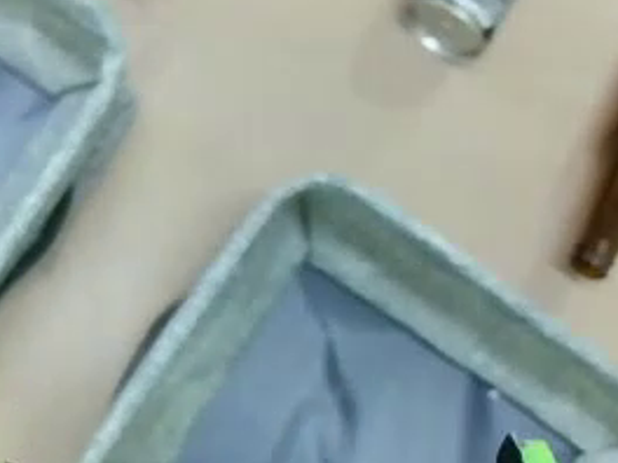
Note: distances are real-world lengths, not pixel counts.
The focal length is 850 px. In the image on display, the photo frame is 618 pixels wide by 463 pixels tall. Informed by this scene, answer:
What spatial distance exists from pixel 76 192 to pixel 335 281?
148 millimetres

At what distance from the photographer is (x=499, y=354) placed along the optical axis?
0.462 metres

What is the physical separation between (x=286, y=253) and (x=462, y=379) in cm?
12.6

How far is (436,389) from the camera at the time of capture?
0.473m

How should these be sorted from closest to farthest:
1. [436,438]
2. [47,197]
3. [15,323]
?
1. [47,197]
2. [15,323]
3. [436,438]

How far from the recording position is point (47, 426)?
16.78 inches

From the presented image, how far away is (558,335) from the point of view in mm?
381

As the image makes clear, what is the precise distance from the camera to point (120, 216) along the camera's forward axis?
451 mm

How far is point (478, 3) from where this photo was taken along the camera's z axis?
0.471 m

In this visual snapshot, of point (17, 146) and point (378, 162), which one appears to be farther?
point (378, 162)

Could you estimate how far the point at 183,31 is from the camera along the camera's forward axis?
0.475 meters

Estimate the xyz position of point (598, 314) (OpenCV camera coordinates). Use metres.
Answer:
(0.182, 0.050, 0.514)

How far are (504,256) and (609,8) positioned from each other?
0.644 ft

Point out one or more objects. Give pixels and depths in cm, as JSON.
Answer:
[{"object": "basket", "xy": [417, 239], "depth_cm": 37.9}]

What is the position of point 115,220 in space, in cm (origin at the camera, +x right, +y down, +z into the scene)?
(-10.3, -0.6, 45.0)

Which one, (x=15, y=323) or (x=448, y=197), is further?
(x=448, y=197)

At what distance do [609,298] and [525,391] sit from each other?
0.094 meters

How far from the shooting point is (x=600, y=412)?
0.459m
